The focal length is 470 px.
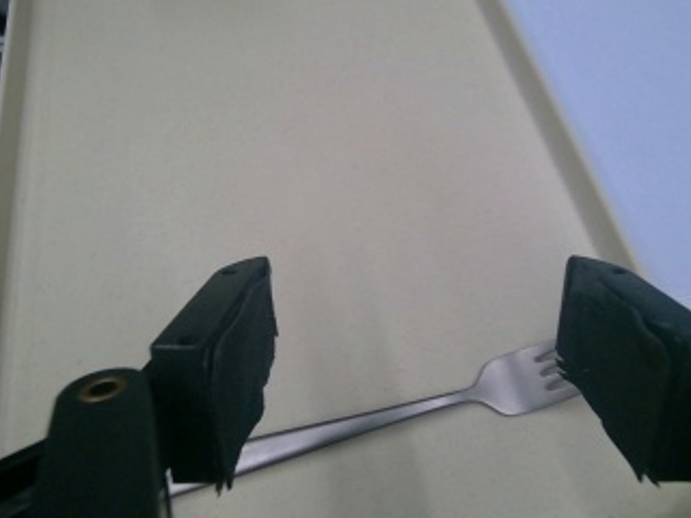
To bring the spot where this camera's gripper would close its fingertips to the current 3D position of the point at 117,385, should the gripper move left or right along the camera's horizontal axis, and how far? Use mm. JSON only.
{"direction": "left", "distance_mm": 48}

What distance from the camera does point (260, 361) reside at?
92 millimetres

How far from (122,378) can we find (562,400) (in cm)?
16.6

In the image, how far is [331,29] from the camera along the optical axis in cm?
26.8

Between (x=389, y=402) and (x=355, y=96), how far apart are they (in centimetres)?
15.6

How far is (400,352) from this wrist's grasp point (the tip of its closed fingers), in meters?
0.082

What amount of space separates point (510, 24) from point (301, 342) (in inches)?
8.34

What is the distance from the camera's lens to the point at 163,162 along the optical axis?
0.226 metres

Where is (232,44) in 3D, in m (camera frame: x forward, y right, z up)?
(0.261, -0.062, 0.118)

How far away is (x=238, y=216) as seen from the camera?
0.703ft

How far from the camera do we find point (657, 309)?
7.4 centimetres

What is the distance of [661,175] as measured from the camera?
22.9cm

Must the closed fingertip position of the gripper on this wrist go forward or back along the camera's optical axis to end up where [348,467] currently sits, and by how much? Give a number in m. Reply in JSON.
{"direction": "forward", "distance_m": 0.059}

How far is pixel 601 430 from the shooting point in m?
0.175

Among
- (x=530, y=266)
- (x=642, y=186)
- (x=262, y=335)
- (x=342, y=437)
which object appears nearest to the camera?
(x=262, y=335)

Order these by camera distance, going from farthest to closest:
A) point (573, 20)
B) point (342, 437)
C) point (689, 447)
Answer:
point (573, 20)
point (342, 437)
point (689, 447)

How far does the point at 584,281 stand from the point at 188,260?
0.162m

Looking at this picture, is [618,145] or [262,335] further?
[618,145]

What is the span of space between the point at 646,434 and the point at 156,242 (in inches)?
7.56

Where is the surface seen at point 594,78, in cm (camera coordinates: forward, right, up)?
(25.8, 14.2, 10.3)

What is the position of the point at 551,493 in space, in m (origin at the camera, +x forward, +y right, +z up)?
(0.166, 0.075, -0.086)

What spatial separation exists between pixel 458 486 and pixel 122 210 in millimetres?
182

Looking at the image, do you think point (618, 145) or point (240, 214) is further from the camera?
point (618, 145)

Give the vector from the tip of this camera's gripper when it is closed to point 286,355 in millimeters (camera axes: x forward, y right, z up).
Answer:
(76, -39, -30)

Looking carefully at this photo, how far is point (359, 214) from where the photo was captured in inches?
8.47

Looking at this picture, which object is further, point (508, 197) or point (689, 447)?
point (508, 197)

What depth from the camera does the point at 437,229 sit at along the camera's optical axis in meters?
0.212
